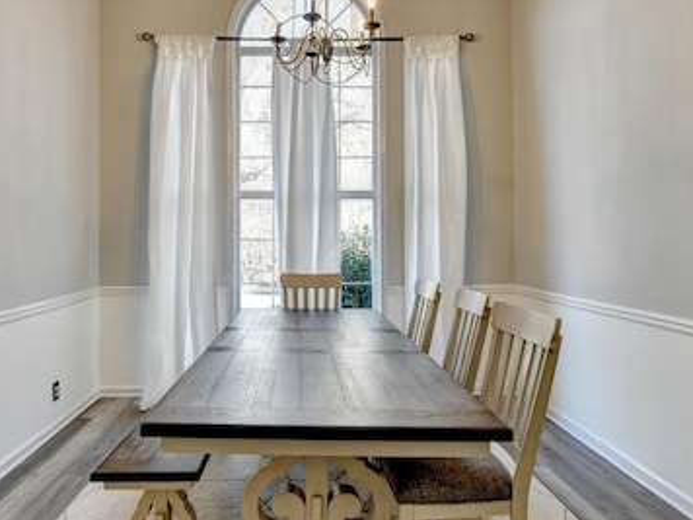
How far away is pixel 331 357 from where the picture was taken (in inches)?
89.4

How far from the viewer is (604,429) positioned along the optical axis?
3.23m

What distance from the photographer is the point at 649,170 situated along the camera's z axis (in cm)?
277

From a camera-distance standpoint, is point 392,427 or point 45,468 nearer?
point 392,427

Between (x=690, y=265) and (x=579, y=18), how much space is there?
163 cm

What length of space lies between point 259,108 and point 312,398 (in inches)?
116

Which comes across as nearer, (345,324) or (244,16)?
(345,324)

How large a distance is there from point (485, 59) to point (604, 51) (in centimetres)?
123

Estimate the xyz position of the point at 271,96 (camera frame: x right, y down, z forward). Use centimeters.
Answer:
(-56, -121, 413)

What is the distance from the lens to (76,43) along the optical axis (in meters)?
3.61

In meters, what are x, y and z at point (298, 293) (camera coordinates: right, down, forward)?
(-0.32, 0.21, 3.73)

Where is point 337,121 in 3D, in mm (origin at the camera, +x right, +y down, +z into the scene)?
(-74, -1034, 4219)

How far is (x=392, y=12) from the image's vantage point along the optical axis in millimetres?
4147

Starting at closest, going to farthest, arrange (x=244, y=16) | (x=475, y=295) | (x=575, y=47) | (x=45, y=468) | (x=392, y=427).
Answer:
(x=392, y=427) < (x=475, y=295) < (x=45, y=468) < (x=575, y=47) < (x=244, y=16)

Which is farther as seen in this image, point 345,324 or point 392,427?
point 345,324

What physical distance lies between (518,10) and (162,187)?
282 centimetres

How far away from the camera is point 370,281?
4.32 meters

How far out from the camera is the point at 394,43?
4.16 m

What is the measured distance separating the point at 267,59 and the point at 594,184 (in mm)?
2389

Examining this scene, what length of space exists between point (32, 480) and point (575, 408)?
298 centimetres

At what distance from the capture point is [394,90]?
4.19 meters

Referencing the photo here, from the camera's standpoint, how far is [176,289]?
3.95 m

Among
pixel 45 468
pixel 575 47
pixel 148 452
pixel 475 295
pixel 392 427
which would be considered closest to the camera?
pixel 392 427
